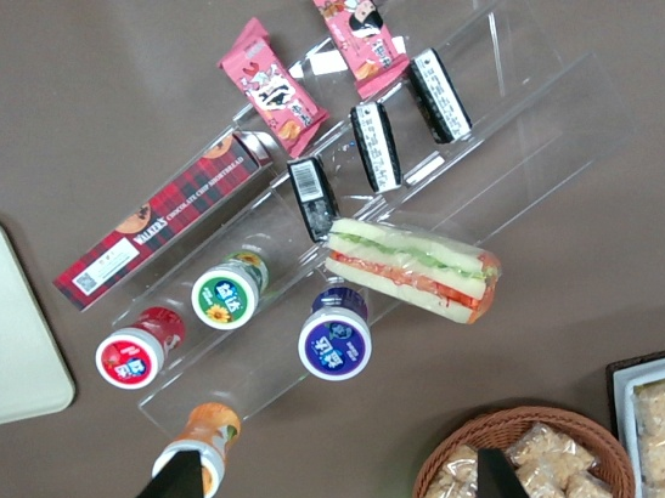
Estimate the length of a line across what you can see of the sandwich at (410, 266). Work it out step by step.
Real size ≈ 5.3 cm
Edge pixels: (400, 299), (422, 232)
Apparent size = √((422 - 400)² + (299 - 232)²) = 71 px
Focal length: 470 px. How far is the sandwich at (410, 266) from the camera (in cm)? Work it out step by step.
Depth = focal length · real size / apparent size = 470 · 5.3 / 71 = 35.1 cm
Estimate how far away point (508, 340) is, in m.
0.608
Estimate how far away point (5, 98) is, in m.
0.512
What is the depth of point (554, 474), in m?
0.609
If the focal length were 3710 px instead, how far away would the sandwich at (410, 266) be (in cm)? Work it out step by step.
Depth = focal length · real size / apparent size = 3710 · 5.3 / 71 = 276.9 cm
